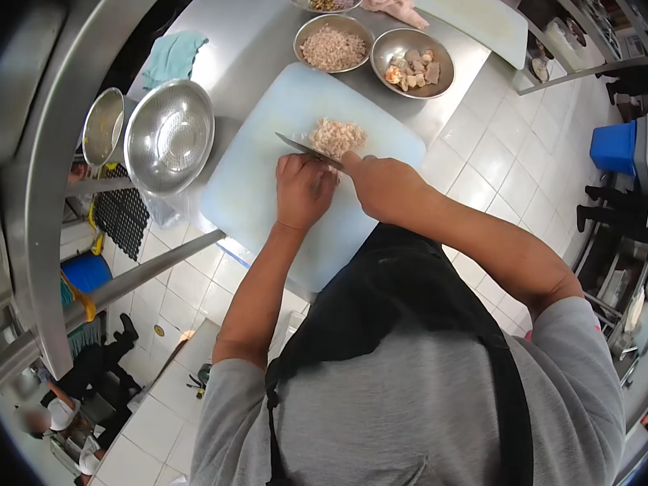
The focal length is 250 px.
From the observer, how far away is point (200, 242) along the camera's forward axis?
1.444ft

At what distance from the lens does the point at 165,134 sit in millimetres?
451

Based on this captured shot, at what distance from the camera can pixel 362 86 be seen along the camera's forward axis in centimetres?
45.0

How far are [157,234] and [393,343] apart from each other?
1670 millimetres

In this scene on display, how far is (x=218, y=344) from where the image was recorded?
33.5cm

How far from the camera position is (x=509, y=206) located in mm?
1275

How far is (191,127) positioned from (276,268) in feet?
1.191

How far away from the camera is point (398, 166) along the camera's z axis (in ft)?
1.031

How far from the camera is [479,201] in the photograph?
1265 mm

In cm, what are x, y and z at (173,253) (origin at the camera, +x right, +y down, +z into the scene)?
(-24.7, 1.9, 35.5)

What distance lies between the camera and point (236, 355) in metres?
0.321

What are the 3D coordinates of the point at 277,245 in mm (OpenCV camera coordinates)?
(-78, 5, 418)

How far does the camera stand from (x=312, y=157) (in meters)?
0.429

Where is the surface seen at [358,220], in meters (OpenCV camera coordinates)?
(0.067, -0.044, 0.485)

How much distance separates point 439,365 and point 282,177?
0.366 meters
